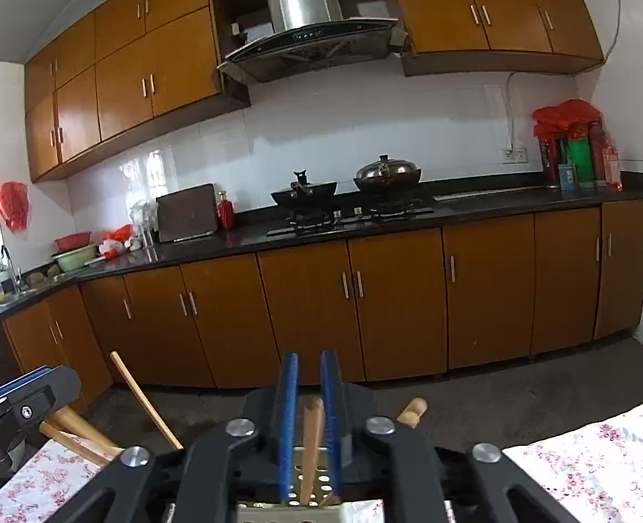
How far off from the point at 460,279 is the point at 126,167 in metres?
2.157

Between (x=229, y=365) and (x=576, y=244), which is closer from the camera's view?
(x=576, y=244)

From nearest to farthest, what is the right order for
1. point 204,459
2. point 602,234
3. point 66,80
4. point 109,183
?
point 204,459 < point 602,234 < point 66,80 < point 109,183

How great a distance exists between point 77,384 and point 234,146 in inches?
76.47

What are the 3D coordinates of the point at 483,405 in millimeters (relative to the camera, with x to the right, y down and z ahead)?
(676, 585, 1217)

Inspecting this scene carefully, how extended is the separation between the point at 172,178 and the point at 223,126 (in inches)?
18.53

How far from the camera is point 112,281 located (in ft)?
5.125

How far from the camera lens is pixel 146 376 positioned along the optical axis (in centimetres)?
169.2

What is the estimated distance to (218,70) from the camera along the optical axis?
4.689ft

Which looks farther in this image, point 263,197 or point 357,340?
point 263,197

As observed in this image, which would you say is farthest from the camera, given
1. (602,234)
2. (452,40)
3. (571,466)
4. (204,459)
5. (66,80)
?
(66,80)

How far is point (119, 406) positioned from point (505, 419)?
1954mm

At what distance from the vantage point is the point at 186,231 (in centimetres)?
196.0

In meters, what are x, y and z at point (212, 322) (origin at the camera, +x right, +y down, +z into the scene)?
(-0.505, 0.283, 1.523)

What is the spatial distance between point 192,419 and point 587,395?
183.4 cm

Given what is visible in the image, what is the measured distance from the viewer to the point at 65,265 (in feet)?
6.104

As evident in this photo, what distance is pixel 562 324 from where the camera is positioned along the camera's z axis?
1.293 meters

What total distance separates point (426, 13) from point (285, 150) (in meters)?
1.072

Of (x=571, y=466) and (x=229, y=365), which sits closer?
(x=571, y=466)

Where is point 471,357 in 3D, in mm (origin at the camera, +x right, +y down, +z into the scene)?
(680, 425, 1403)

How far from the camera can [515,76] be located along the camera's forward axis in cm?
154.7

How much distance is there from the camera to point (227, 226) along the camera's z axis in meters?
1.912

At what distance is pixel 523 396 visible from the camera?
1188 millimetres
